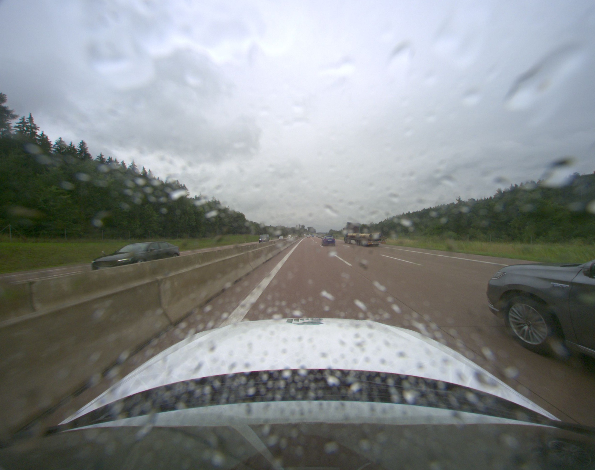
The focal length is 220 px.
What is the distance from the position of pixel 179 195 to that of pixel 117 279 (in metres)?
60.8

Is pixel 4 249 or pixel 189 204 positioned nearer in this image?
pixel 4 249

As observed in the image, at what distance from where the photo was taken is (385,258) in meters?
14.3

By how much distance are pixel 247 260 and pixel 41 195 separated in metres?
41.7

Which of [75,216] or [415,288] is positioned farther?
[75,216]

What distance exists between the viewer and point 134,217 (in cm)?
4559

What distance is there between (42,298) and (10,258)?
85.3ft

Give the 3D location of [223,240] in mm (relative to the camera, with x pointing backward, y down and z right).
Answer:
(-72454, 2335, -25621)

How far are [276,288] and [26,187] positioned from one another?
4323 centimetres

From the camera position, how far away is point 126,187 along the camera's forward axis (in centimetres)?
4950

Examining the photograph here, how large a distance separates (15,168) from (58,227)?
8.69 m

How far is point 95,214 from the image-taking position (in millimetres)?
37907

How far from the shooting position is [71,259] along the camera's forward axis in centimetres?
2358

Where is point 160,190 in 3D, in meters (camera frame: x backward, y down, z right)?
(-56.56, -10.78, -35.77)

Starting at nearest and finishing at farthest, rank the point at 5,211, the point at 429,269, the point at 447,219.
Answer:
the point at 429,269 < the point at 5,211 < the point at 447,219

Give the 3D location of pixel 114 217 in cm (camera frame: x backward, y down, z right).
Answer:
(-4037, -296, -3395)

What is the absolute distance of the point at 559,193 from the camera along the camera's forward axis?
1823 inches

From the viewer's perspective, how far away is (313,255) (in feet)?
54.8

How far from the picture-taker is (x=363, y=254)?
705 inches

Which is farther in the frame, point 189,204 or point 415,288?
point 189,204

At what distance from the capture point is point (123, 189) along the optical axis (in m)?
45.9

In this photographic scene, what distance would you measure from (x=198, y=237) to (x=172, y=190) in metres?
17.1

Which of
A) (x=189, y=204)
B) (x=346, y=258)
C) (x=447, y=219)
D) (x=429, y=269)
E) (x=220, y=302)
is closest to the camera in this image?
(x=220, y=302)
